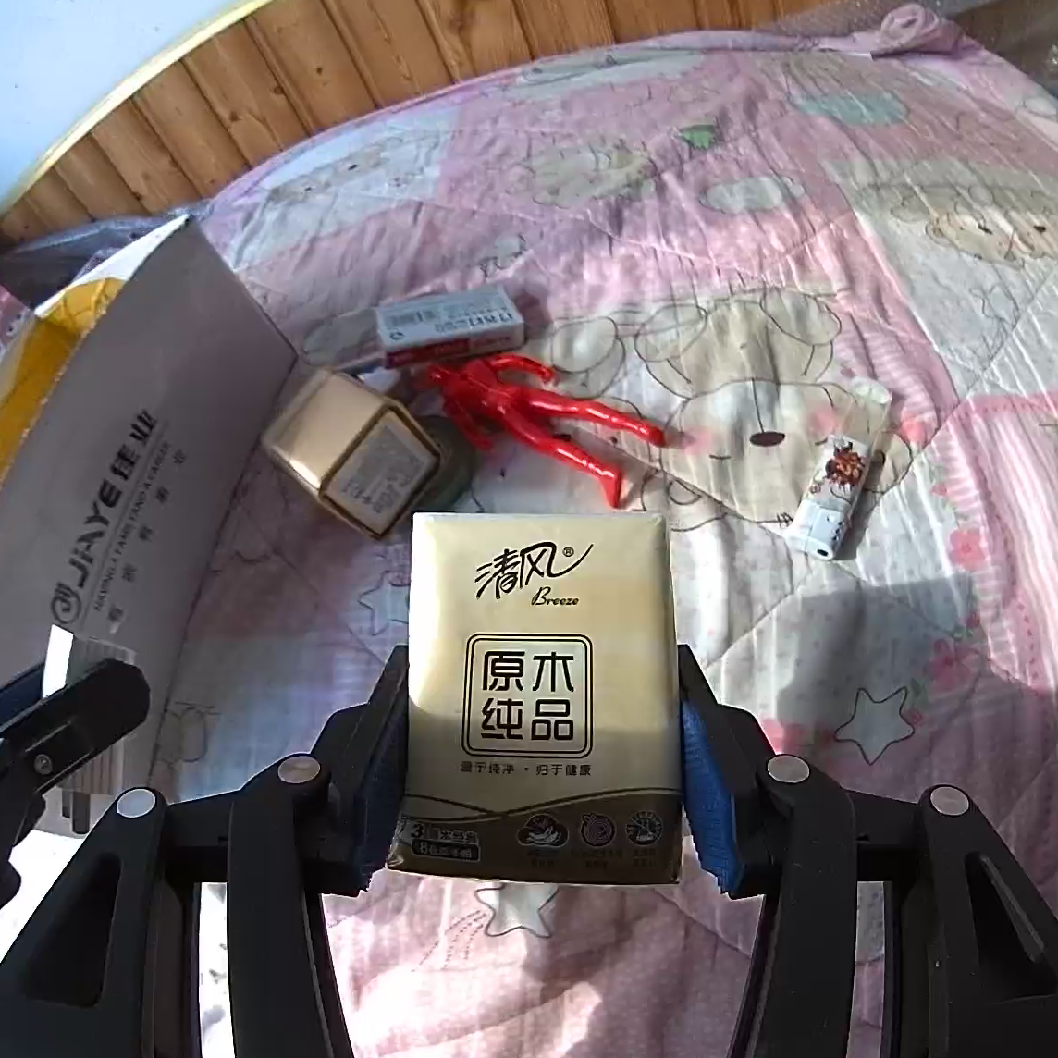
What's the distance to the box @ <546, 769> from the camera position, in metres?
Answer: 0.092
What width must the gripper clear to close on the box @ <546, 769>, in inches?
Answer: 1.9
